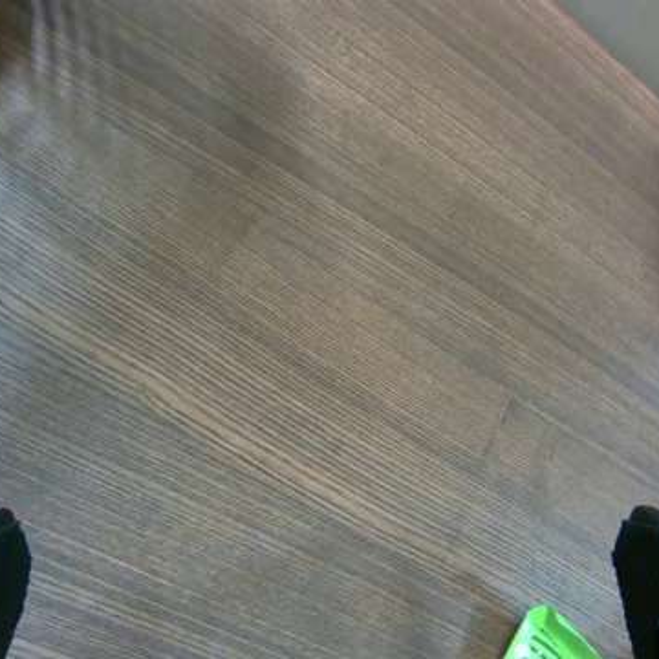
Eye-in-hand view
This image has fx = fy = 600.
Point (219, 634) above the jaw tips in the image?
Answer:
no
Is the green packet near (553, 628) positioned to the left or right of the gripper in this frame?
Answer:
right
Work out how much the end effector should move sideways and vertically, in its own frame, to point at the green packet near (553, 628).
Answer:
right: 4.2 in / down: 6.7 in
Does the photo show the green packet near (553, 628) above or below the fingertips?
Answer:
below
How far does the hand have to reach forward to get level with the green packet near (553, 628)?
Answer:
about 4.5 in
